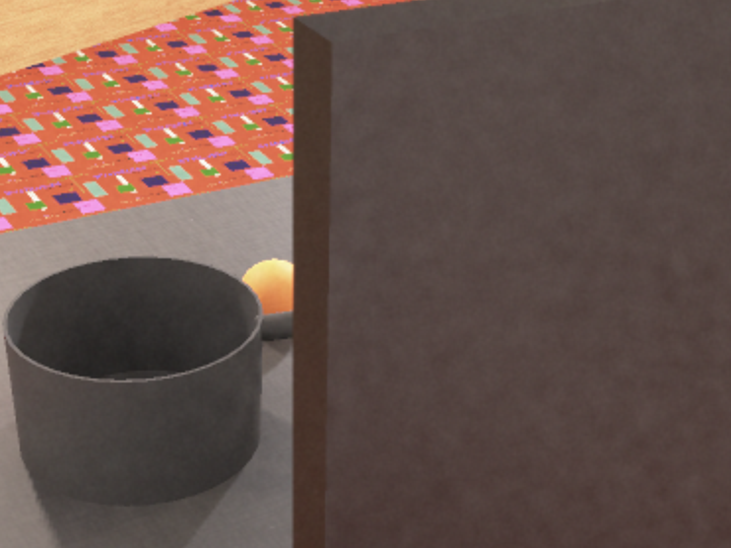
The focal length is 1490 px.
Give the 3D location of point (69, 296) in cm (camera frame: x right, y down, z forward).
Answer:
(-24.6, 1.9, 127.3)

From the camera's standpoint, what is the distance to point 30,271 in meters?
1.50

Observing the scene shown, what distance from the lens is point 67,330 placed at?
1.28 m

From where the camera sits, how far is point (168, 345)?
1322 millimetres

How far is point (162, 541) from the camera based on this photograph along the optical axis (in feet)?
3.71

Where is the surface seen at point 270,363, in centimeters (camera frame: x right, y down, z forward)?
(-8.5, 8.1, 135.6)

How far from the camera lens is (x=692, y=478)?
49.9 centimetres

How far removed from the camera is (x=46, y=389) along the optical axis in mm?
1134

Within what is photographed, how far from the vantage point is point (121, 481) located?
115.7 centimetres

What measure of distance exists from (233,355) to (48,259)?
435 mm

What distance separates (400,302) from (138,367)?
3.145 ft

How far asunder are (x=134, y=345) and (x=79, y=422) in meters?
0.19

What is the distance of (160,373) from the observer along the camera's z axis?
133.0cm

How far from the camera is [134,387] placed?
3.656ft

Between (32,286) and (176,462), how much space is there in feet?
0.65

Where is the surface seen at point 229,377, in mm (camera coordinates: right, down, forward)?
(-104, 79, 1154)
